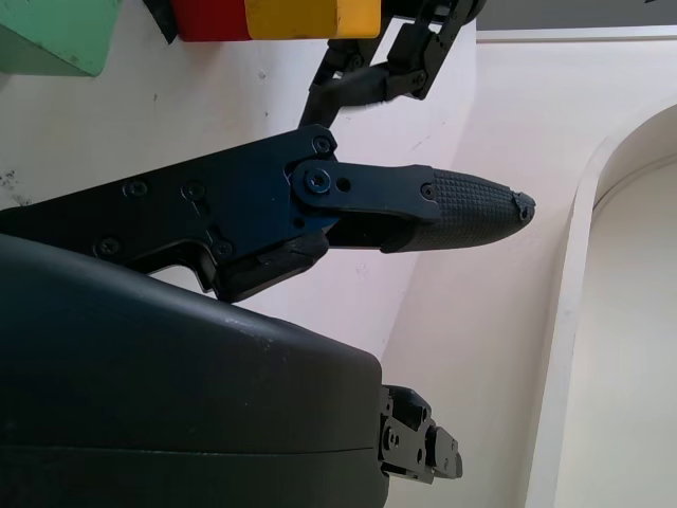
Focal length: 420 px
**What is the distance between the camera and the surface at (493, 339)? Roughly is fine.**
about 0.70m

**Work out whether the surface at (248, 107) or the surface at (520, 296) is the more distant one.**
the surface at (520, 296)

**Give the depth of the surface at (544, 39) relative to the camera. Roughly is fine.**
about 1.01m

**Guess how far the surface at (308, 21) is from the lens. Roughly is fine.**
about 0.18m

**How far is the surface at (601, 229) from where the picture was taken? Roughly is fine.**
about 0.78m

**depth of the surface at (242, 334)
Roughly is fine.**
about 0.07m

